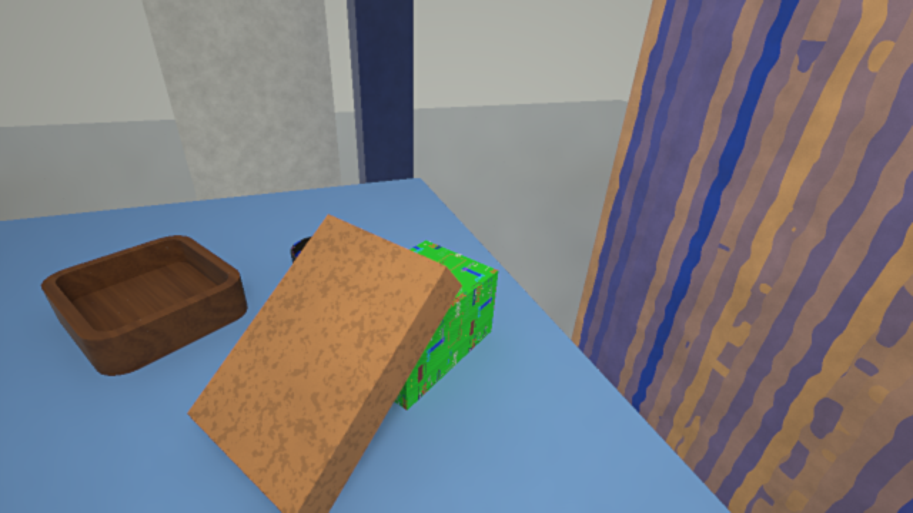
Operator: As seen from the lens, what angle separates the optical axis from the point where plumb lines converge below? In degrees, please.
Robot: 59°
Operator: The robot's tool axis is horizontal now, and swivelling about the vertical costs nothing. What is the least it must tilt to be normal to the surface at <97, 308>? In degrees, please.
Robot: 90°
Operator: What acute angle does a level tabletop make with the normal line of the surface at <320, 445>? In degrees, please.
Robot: 52°
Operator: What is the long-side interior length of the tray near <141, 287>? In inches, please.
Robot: 3.7 in
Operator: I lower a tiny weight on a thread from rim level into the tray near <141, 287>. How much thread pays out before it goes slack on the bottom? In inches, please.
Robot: 0.9 in
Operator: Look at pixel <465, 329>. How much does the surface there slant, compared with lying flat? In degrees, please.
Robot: 90°
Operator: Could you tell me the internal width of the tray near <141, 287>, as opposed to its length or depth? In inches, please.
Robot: 3.3 in
